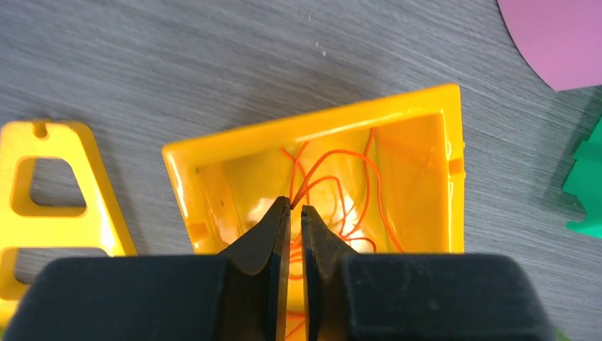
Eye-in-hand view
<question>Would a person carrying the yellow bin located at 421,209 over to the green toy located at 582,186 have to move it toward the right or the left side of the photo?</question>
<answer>right</answer>
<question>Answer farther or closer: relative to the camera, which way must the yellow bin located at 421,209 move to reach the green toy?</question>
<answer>farther</answer>
